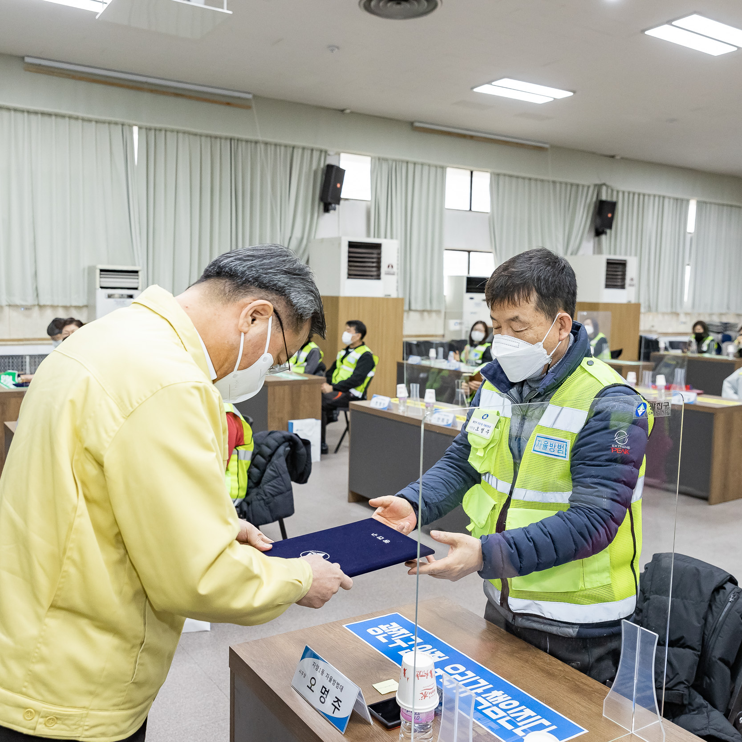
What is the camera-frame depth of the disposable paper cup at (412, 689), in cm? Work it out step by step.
Opposite edges: (419, 650), (419, 712)
Physical span across the line of sight ≈ 10.0 cm
Apparent span = 712 - 650 = 62 px
Focal length ≈ 720 px
Distance from the camera = focal length · physical span / apparent span = 720 · 10.0 / 62 = 116.1 cm
